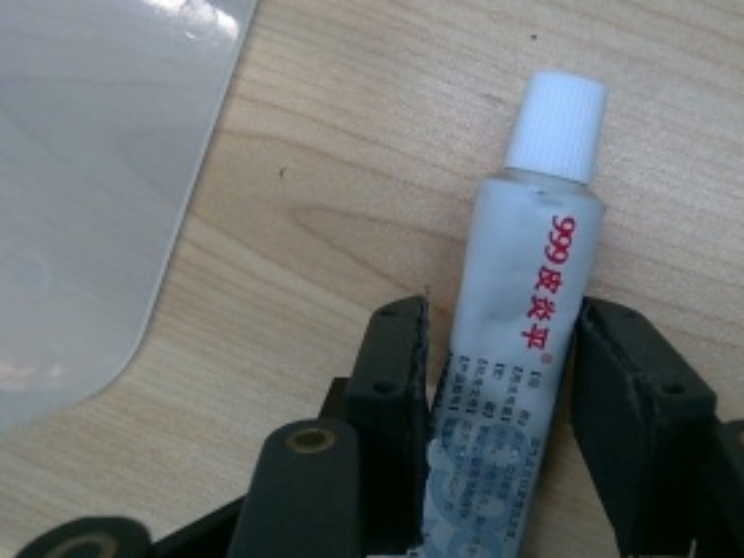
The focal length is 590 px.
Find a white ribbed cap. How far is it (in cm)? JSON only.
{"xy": [553, 144], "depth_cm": 9.3}
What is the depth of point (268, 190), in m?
0.116
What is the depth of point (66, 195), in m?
0.118
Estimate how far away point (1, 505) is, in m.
0.126
